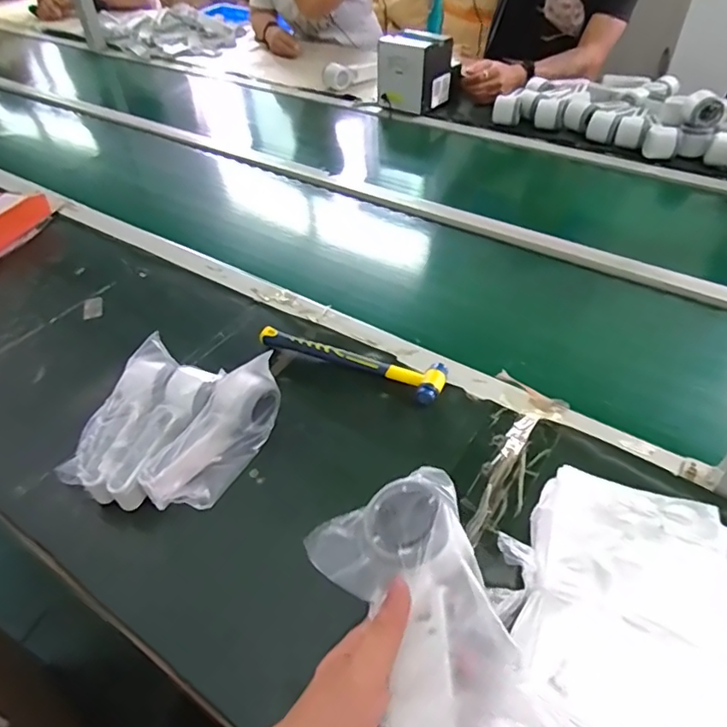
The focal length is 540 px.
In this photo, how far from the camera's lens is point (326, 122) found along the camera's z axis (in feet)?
5.845

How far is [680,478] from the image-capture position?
531mm

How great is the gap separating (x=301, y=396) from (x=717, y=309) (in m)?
0.643

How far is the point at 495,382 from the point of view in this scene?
653 millimetres

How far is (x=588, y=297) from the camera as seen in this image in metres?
1.013

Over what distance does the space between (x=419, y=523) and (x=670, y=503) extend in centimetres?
25.0

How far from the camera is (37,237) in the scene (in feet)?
3.040

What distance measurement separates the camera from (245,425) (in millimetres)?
581

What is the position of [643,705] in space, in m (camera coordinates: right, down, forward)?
(0.186, 0.227, 0.357)

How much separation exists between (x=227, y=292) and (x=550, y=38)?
1243 millimetres

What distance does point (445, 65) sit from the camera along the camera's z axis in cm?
123.9

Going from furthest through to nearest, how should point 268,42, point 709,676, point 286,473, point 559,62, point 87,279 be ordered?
point 268,42 > point 559,62 > point 87,279 > point 286,473 > point 709,676

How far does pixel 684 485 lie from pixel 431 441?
25.1 centimetres

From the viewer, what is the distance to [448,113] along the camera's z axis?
134.6cm

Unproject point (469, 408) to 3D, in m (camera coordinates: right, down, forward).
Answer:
(0.123, 0.052, 0.625)

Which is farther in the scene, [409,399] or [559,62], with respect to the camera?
[559,62]

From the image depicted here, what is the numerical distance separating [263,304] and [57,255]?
39.4cm

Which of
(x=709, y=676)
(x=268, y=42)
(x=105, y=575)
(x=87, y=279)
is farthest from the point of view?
(x=268, y=42)

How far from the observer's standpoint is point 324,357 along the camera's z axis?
2.214 ft

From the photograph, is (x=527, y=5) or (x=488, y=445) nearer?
(x=488, y=445)

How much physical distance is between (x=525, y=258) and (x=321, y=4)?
1117 mm

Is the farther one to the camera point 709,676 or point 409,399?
point 409,399

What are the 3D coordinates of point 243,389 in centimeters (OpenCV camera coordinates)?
(-12.4, 2.7, 55.2)
